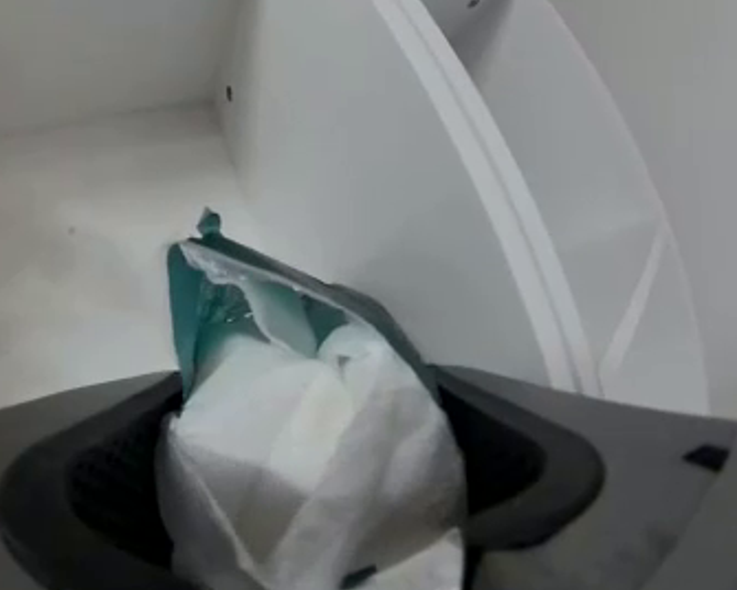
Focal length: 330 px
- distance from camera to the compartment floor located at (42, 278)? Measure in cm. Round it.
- It's about 20 centimetres away.
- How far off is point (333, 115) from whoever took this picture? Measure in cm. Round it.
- Estimated at 15 centimetres.
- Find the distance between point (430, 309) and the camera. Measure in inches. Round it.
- Approximately 6 inches.
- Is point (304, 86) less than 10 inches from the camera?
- Yes
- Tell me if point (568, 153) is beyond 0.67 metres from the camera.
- No
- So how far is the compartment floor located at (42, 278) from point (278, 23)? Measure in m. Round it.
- I'd say 0.27 metres.
